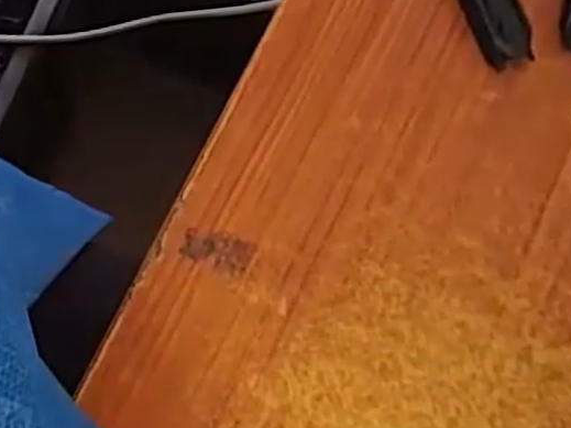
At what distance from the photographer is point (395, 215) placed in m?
0.383

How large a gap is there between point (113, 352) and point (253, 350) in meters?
0.064

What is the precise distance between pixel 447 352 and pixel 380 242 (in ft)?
0.190

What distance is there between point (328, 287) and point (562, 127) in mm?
142

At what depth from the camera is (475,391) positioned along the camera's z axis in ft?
1.234

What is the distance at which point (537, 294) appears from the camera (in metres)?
0.389

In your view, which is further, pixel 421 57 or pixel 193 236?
pixel 421 57

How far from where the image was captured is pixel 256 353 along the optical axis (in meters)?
0.361

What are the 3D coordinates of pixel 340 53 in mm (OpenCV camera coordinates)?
(26, -81, 394)

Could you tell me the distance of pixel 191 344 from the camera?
1.163 ft

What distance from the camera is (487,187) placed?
39.6 cm

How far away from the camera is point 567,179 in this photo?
1.315 ft

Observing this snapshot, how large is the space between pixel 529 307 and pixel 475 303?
0.082 feet

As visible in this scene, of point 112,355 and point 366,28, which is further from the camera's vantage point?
point 366,28

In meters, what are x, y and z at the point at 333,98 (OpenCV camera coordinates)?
(0.023, -0.057, 0.389)

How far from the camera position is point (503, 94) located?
405 mm

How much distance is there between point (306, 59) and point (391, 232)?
94mm

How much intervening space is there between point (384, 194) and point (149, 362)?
138 mm

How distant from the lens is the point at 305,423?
359mm

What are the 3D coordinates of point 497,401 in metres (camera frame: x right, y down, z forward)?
(0.093, 0.084, 0.377)
